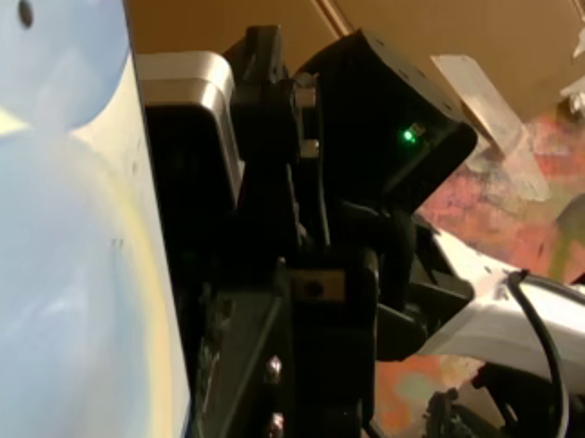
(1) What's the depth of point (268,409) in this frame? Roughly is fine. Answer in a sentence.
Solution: The scene depth at point (268,409) is 0.16 m.
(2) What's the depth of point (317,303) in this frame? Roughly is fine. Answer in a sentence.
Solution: Point (317,303) appears at a camera distance of 0.19 m.
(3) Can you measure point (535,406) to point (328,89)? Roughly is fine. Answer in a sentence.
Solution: A straight line from point (535,406) to point (328,89) would be 0.33 m long.
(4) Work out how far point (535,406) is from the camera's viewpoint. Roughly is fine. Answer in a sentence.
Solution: The distance from the camera to point (535,406) comes out to 0.45 m.
